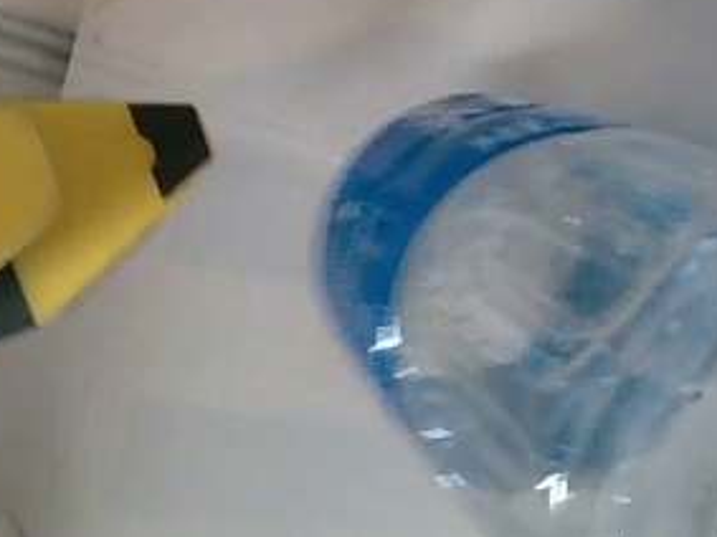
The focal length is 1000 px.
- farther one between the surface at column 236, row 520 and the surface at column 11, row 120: the surface at column 236, row 520
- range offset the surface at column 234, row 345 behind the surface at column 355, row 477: 78 mm
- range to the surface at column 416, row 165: 174 mm
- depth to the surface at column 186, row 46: 472 mm
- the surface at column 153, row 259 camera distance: 445 mm
